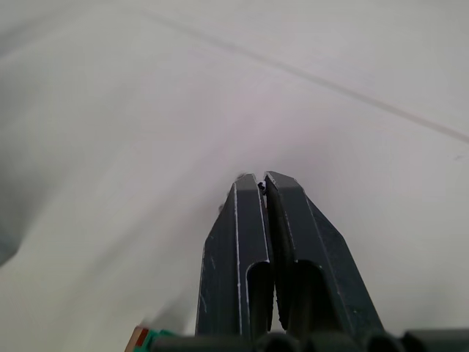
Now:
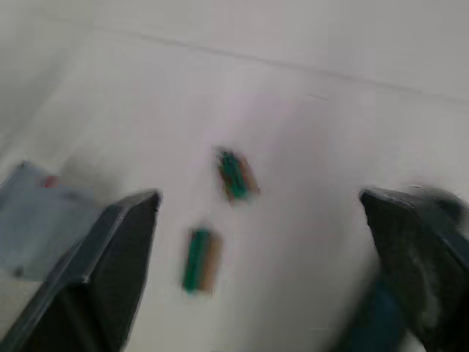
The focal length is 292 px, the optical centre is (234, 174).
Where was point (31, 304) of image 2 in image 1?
on the gripper
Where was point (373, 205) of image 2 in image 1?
on the gripper
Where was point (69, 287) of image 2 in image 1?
on the gripper
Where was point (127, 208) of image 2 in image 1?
on the gripper
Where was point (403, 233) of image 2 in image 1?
on the gripper
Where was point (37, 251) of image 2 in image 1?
out of view
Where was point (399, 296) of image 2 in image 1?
on the gripper
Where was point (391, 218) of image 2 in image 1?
on the gripper
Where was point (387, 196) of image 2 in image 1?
on the gripper
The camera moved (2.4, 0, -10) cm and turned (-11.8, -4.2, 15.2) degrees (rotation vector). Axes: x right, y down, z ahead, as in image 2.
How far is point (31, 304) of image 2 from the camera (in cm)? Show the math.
Match in image 1: it moves with the camera, so can't triangulate
Depth by eye ≈ 5.5 cm
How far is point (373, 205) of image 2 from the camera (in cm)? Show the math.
Match in image 1: it moves with the camera, so can't triangulate
Depth by eye ≈ 9.2 cm
